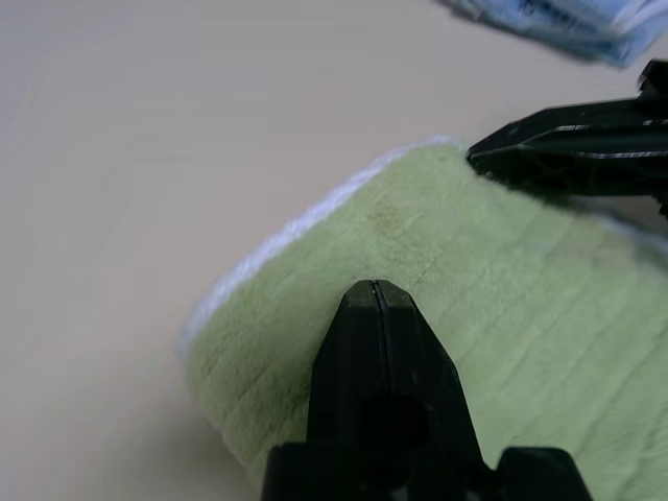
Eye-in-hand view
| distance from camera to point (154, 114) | 260 mm |
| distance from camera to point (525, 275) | 176 mm |
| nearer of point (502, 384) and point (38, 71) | Point (502, 384) |
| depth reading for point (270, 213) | 210 mm |
